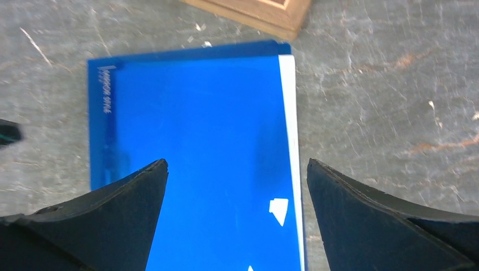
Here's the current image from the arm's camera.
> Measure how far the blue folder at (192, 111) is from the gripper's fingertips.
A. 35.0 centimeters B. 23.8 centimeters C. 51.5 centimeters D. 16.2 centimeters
D
